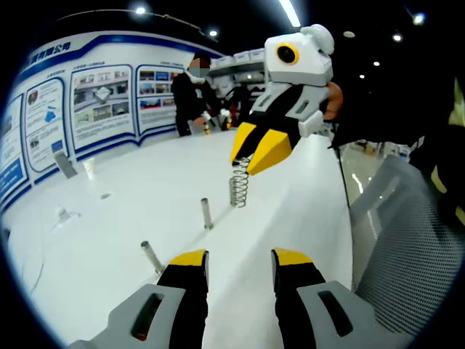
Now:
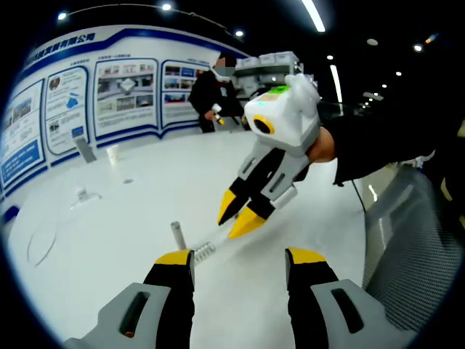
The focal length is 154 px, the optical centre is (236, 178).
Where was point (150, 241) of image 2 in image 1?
[129, 259]
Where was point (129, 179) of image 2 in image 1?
[106, 193]
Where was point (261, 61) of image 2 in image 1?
[235, 60]
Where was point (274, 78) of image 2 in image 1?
[249, 76]
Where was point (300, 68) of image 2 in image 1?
hidden
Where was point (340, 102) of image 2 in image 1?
hidden
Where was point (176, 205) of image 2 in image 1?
[153, 218]
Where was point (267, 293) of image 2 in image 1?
[251, 304]
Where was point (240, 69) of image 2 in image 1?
[215, 69]
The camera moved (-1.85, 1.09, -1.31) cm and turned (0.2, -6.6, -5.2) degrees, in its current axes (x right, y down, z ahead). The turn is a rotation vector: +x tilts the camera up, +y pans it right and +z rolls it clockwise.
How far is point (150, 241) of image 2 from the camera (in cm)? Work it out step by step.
Match in image 1: (129, 259)
Lens distortion: too large to triangulate
Depth by eye ≈ 20.8 cm
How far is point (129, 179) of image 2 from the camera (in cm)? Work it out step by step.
Match in image 1: (106, 193)
Lens distortion: too large to triangulate
Depth by eye ≈ 41.9 cm
